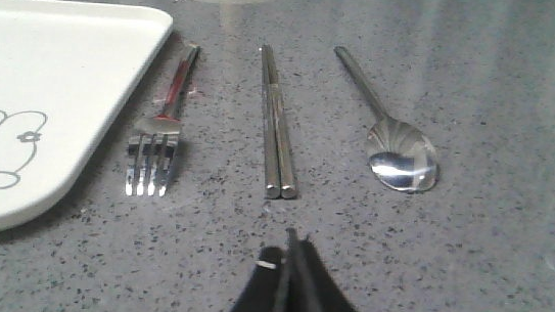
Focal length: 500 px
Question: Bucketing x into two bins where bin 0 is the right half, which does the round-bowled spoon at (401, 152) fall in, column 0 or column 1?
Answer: column 0

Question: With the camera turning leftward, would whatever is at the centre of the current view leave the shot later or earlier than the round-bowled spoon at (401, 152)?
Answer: later

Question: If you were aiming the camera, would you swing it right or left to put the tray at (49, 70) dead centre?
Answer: left

